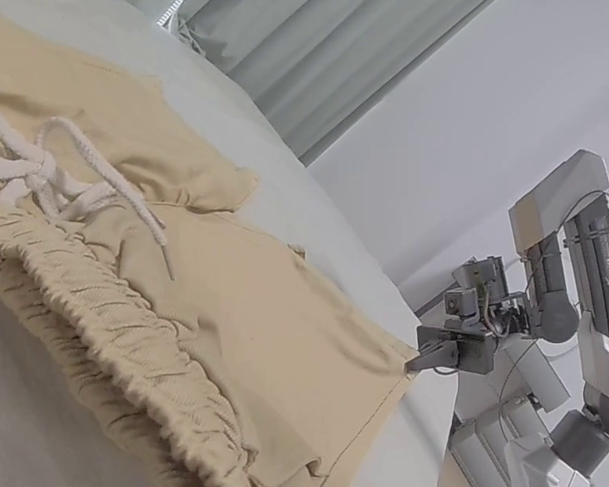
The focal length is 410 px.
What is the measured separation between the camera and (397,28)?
199.8cm

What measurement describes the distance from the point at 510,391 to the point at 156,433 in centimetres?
295.2

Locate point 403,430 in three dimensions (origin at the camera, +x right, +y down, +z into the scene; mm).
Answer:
(129, 225, 473)

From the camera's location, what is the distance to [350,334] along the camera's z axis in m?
0.462

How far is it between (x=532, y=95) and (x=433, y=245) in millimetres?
1073

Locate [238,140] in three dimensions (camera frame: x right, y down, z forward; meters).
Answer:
(-0.127, -0.208, 0.801)

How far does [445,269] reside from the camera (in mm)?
2477

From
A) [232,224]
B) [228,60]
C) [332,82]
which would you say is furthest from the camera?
[332,82]

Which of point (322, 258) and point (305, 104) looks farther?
point (305, 104)

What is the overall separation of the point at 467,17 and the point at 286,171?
6.379 ft

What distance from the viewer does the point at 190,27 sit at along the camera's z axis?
1414 mm

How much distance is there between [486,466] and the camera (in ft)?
7.362

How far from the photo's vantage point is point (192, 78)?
36.51 inches

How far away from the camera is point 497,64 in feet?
7.474

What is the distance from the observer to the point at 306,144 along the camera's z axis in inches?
94.28

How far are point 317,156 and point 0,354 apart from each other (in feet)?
7.990

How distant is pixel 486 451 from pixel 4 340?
276.7 centimetres

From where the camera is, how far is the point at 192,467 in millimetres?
69

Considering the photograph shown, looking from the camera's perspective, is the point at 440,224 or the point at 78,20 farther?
the point at 440,224

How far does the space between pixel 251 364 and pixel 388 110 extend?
2358 mm

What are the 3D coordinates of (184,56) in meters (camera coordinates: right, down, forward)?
(-0.330, -0.551, 1.104)

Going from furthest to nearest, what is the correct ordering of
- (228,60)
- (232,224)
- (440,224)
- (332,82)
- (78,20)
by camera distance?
(440,224) → (332,82) → (228,60) → (78,20) → (232,224)

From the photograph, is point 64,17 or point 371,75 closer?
point 64,17
